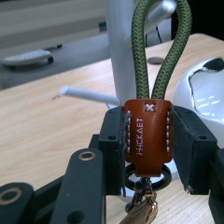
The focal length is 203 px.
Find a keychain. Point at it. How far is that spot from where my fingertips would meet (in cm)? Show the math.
Where the fingertips would meet: pixel (145, 125), depth ≈ 11.4 cm
Keychain: pixel (147, 144), depth ≈ 9.8 cm
Ahead = object depth - fingertip depth = 9.8 - 11.4 = -1.6 cm
Right of the fingertips ≈ 0.0 cm
Down from the fingertips ≈ 0.8 cm
Total distance = sqrt(ahead^2 + right^2 + down^2) = sqrt((-1.6)^2 + 0.0^2 + 0.8^2) = 1.8 cm
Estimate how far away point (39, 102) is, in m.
0.411
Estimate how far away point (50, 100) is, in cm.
41.3
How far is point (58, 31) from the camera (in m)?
1.565
